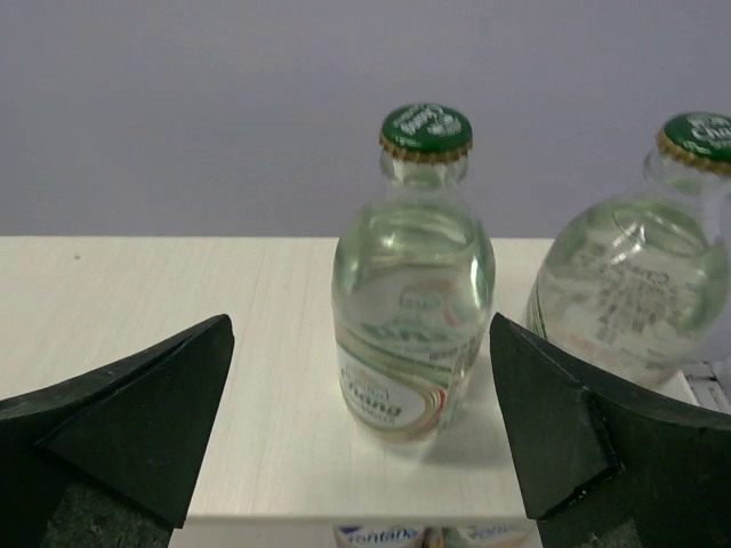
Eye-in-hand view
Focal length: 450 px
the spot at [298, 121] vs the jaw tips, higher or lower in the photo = higher
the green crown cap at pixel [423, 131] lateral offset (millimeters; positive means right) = 20
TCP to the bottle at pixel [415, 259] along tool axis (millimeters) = 22
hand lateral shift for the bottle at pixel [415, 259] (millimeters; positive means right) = 19
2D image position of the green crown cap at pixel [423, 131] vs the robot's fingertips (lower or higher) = higher
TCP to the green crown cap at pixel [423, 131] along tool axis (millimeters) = 42
